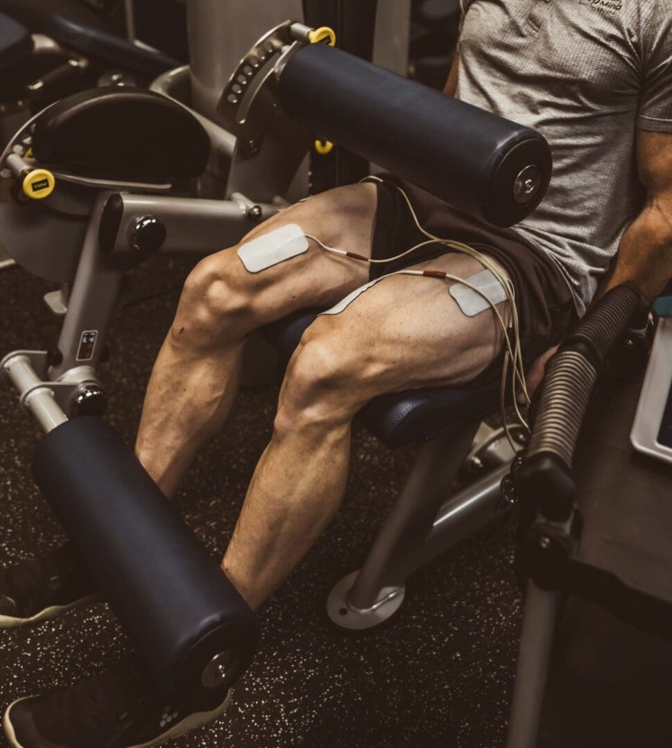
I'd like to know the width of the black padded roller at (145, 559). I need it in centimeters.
Best guess: 13.0 centimeters.
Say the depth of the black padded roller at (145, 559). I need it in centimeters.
It's 164.3 centimeters away.
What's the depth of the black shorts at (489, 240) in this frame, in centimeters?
Estimated at 187.3 centimeters.
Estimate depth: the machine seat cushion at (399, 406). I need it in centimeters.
172.9 centimeters from the camera.
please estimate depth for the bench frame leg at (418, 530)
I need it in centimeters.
196.6 centimeters from the camera.
